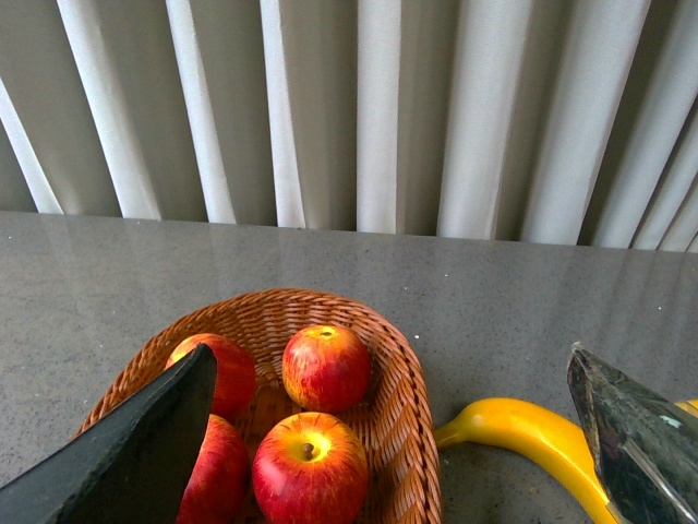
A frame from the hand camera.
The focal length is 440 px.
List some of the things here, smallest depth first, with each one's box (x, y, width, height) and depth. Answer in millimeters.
red apple: [176, 415, 75, 109], 254 mm
red apple: [252, 412, 117, 112], 255 mm
red apple: [166, 333, 89, 89], 328 mm
brown wicker basket: [76, 288, 365, 236], 336 mm
red apple: [282, 325, 89, 88], 338 mm
white curtain: [0, 0, 698, 252], 606 mm

